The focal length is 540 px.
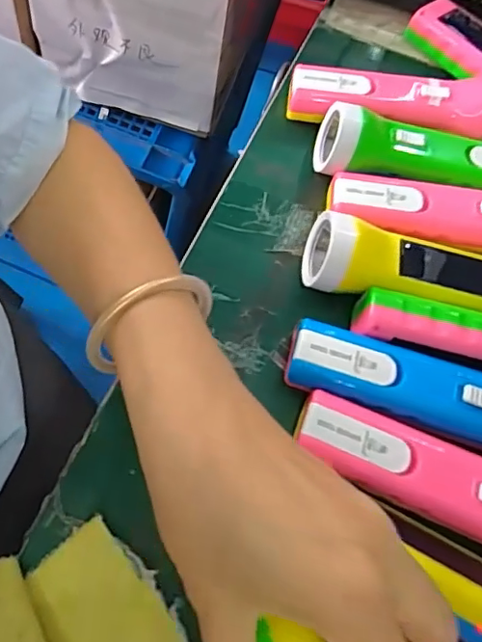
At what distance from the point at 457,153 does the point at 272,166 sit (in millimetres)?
133

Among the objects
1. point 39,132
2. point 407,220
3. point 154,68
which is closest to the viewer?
point 39,132

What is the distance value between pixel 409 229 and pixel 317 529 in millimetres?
261

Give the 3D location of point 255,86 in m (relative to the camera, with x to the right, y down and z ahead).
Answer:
(0.033, -0.575, 1.277)

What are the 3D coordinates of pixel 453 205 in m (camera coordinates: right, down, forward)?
(0.142, -0.083, 0.399)

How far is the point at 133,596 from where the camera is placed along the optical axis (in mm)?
316

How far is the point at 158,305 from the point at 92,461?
0.524 feet

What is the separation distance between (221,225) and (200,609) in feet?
0.871

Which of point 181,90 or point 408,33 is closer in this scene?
point 408,33

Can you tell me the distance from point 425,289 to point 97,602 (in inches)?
10.67

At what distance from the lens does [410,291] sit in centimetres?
37.5

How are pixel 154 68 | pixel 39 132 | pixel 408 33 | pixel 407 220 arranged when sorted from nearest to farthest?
pixel 39 132 → pixel 407 220 → pixel 408 33 → pixel 154 68

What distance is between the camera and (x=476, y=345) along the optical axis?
14.24 inches

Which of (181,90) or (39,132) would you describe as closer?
(39,132)

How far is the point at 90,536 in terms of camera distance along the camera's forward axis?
320 mm

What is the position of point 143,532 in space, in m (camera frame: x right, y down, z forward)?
(-0.059, 0.118, 0.324)

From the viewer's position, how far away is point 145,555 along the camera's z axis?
0.318 m

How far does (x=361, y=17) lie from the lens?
49.2cm

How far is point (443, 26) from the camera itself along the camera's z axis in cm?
46.5

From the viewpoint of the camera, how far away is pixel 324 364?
1.154 feet

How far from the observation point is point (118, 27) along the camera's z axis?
0.504 m

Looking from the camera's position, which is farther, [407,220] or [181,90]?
[181,90]

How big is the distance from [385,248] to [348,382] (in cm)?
9.2
